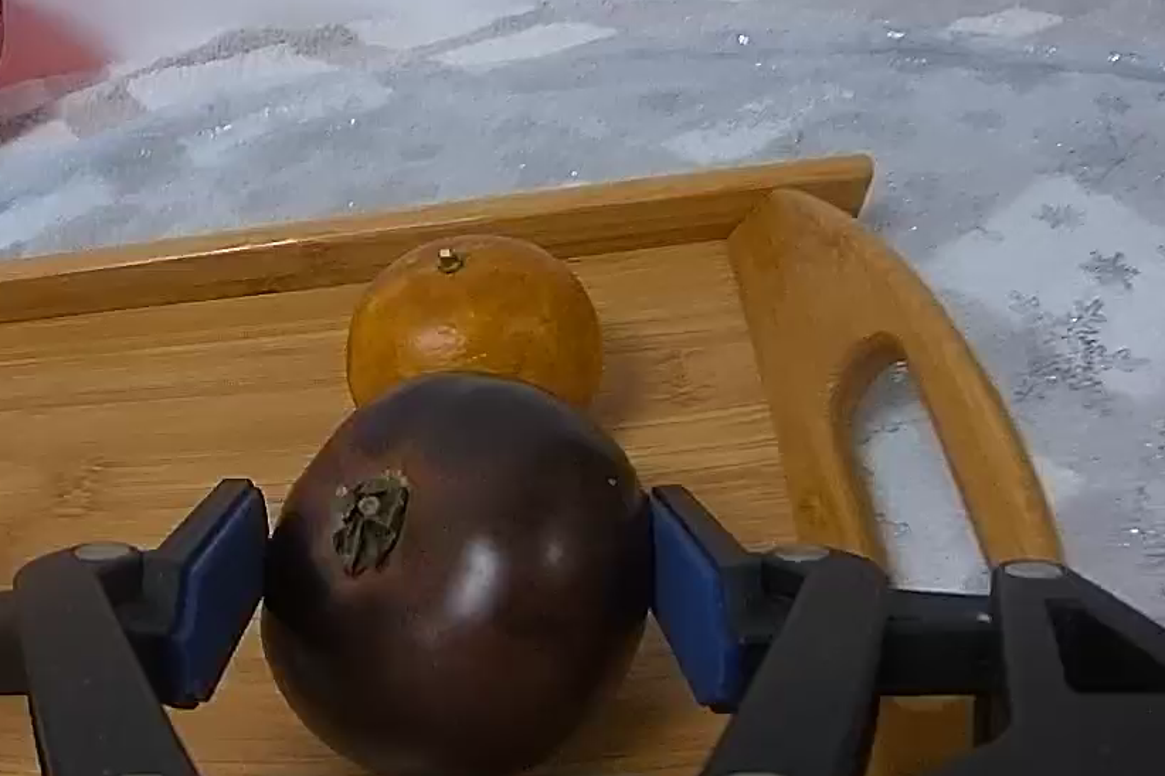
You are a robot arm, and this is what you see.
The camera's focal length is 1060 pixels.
Question: Need the closer of the wooden tray and the dark purple fruit to the camera.
Answer: Looks like the dark purple fruit.

Question: need width of the dark purple fruit
A rough figure will do.
Answer: Something like 5 centimeters.

Question: Could you work out the distance between the dark purple fruit seen at (462, 554) and the wooden tray seen at (68, 401)? A rough figure will do.
Answer: Around 19 centimeters.

